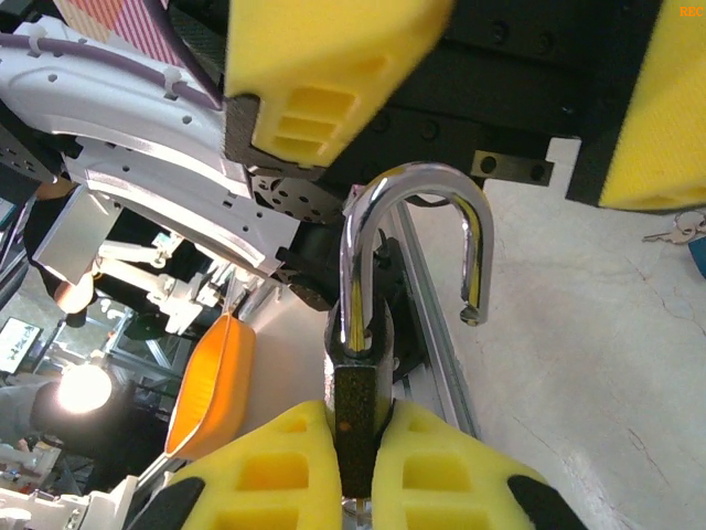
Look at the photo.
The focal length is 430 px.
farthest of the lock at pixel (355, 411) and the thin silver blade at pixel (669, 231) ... the thin silver blade
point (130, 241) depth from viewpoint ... 126 centimeters
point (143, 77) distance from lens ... 27 centimeters
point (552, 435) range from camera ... 28 centimeters
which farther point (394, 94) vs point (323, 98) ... point (394, 94)
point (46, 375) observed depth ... 312 centimeters
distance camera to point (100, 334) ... 339 centimeters
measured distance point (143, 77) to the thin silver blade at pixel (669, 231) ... 35 centimeters
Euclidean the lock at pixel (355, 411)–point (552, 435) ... 25 centimeters
